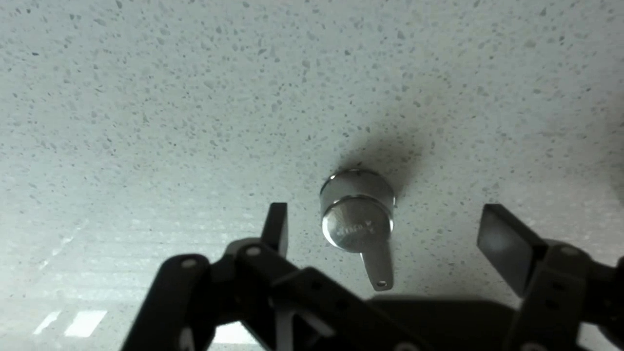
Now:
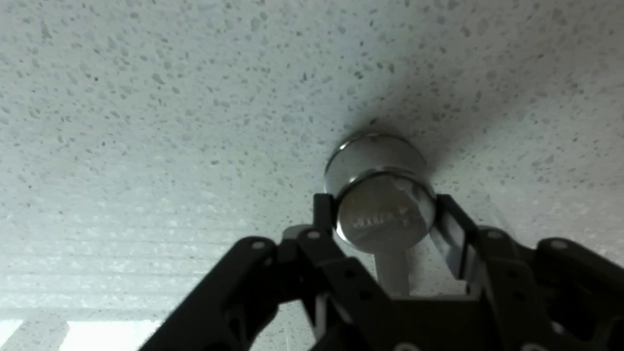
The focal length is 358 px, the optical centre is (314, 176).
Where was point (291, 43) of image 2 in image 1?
[298, 117]
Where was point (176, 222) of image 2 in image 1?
[226, 235]
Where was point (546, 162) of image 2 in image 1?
[493, 188]
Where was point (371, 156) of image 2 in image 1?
[355, 190]
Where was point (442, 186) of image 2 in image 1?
[416, 206]
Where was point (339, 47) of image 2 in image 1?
[330, 118]
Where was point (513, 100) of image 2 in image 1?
[459, 146]
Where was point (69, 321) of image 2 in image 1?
hidden
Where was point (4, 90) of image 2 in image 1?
[118, 154]
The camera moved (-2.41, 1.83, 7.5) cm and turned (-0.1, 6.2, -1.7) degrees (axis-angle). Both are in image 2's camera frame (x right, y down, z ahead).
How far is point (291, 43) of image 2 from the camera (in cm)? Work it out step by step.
Match in image 1: (298, 117)
Lens distortion: small
Without the rotation = (298, 117) rotated by (0.1, -6.2, 1.7) degrees = (261, 115)
Parallax in y = 115 - 43 = 72 px
Pixels from centre = 115 - 176 = -61 px
Depth = (focal length * move down - pixels from centre * move ahead) / parallax = (358 * 1.83 - (-61) * 7.5) / 72 = (655.14 - (-457.5)) / 72 = 1112.64 / 72 = 15.5 cm
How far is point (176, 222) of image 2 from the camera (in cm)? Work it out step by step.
Match in image 1: (226, 235)
Lens distortion: small
Without the rotation = (226, 235) rotated by (0.1, -6.2, 1.7) degrees = (182, 233)
Parallax in y = 233 - 222 = 11 px
Pixels from centre = 233 - 176 = 57 px
Depth = (focal length * move down - pixels from centre * move ahead) / parallax = (358 * 1.83 - 57 * 7.5) / 11 = (655.14 - 427.5) / 11 = 227.64 / 11 = 20.7 cm
